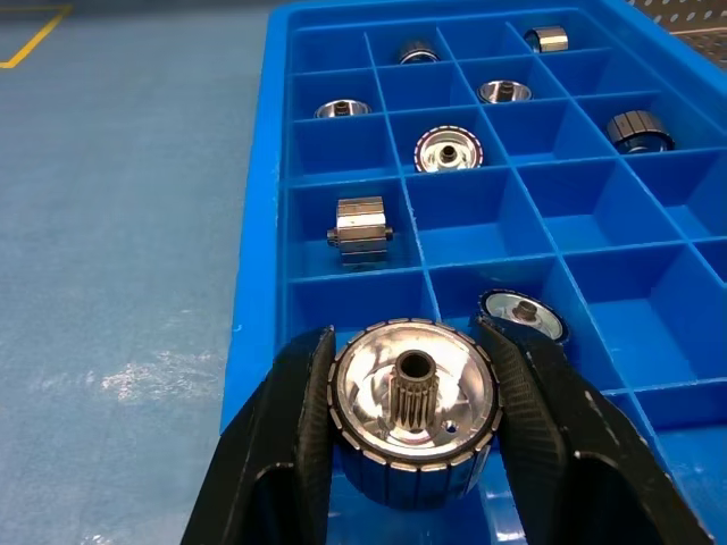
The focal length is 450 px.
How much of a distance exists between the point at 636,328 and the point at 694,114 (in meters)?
0.13

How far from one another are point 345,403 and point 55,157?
1.153ft

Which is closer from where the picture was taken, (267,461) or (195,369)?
(267,461)

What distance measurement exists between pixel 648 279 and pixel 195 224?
0.798 ft

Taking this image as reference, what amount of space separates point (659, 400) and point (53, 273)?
29.7cm

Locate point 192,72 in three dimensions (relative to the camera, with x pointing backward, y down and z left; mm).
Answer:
(-416, -194, 162)

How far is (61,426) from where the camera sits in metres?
0.19

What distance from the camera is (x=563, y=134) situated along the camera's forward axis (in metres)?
0.26

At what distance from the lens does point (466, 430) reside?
0.279 ft

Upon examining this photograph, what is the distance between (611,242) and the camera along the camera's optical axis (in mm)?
220

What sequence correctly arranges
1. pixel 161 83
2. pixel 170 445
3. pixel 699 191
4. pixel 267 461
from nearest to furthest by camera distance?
1. pixel 267 461
2. pixel 170 445
3. pixel 699 191
4. pixel 161 83

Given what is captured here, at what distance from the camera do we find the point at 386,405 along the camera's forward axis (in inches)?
3.54

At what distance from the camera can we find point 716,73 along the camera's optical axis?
0.23 meters

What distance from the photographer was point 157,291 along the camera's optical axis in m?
0.24

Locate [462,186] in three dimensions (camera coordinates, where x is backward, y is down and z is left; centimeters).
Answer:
(-22.1, -4.5, -5.0)

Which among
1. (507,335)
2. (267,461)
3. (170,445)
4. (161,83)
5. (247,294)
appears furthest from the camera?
(161,83)

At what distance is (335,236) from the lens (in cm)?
21.3

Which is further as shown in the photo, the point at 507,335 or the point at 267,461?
the point at 507,335

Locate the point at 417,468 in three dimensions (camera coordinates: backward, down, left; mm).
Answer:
(-79, 35, -10)

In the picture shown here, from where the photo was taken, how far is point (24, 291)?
0.791 ft

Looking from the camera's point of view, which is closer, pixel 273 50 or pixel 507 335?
pixel 507 335

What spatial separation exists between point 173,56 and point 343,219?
1.173 feet

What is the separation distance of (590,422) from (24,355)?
24.7cm
